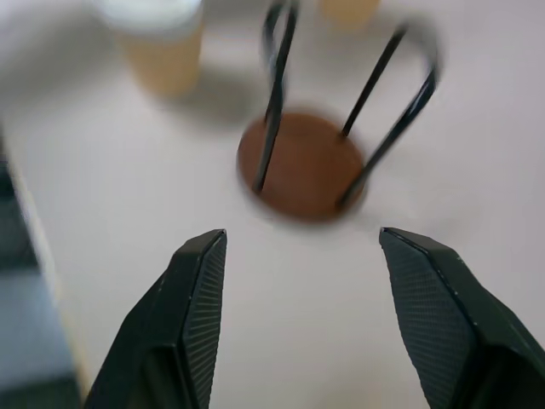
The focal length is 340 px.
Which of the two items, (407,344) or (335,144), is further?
(335,144)

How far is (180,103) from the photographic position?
0.28 metres

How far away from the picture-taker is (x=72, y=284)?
8.94 inches

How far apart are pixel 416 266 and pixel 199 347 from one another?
5.2cm

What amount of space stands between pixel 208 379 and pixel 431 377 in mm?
48

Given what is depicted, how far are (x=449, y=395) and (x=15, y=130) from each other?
1.049 feet

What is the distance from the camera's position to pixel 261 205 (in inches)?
10.21

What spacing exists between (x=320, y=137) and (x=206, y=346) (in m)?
0.23

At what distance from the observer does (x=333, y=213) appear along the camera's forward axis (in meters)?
0.26

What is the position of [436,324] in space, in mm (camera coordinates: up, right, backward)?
(-25, 35, -70)

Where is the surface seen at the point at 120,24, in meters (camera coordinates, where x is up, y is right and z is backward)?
(0.116, -0.095, -0.215)

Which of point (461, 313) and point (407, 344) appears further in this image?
point (407, 344)

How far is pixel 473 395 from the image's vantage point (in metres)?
0.06

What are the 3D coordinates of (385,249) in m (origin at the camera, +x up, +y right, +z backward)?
(-0.014, 0.036, -0.103)

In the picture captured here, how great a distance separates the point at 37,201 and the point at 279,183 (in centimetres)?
18.0

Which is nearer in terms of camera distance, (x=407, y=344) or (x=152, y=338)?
(x=152, y=338)

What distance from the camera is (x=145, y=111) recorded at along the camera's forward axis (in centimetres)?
27.8

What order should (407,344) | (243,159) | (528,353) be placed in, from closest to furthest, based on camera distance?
(528,353), (407,344), (243,159)

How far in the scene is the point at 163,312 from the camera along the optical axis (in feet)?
0.21

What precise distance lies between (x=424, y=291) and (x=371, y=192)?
207 millimetres

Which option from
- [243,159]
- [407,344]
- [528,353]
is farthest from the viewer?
[243,159]

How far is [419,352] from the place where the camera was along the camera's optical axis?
0.08 m

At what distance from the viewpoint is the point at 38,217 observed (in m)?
0.24
